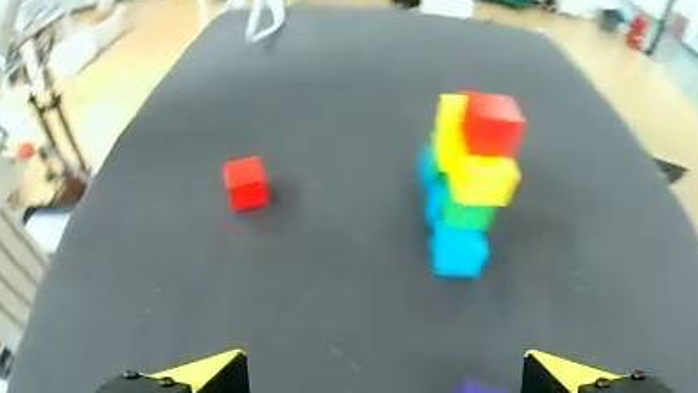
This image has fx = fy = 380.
Query: In standard image coordinates, is the x value of the yellow cube @ (485, 182) greater than half the image width?
Result: yes
Query: If the camera were pointing due south, would the red cube @ (246, 182) be west or east of the yellow cube @ (485, 182)?
Result: east
Query: Which direction, right or left from the camera's perspective, does the red cube @ (246, 182) travel if someone pushes it directly away from the blue cube @ (462, 250)?
Result: left
